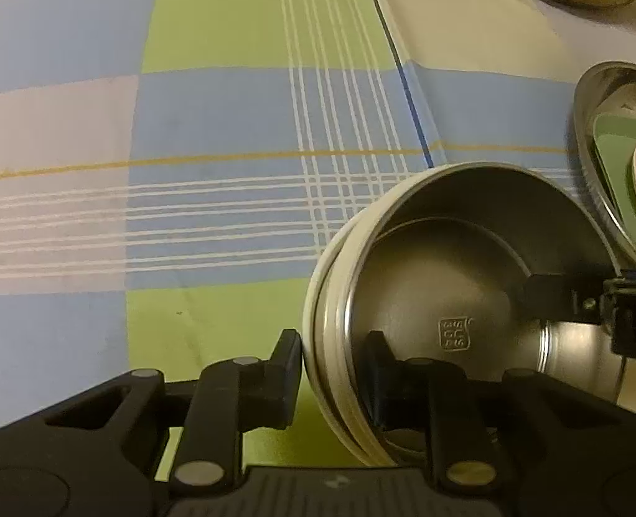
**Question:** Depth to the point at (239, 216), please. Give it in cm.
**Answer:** 24.5 cm

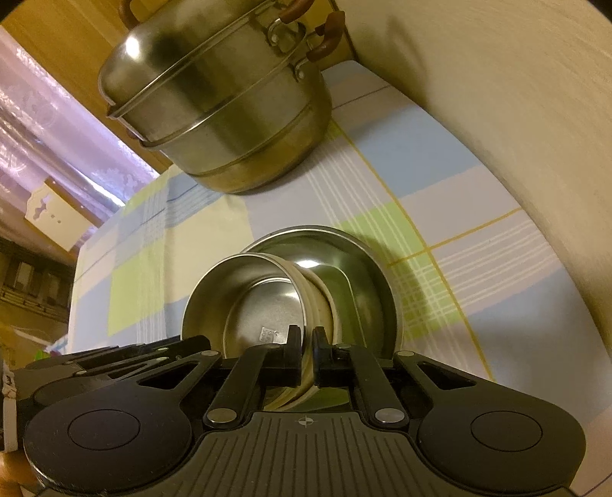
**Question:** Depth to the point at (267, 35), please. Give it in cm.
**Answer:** 22.5 cm

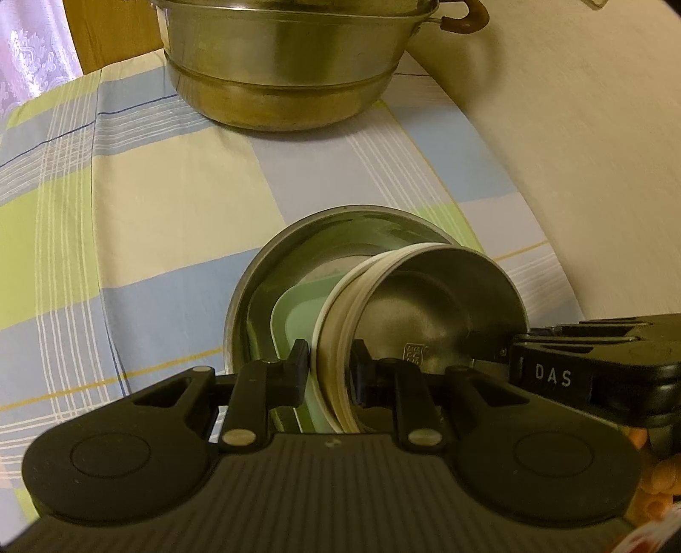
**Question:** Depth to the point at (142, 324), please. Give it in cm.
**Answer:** 21.2 cm

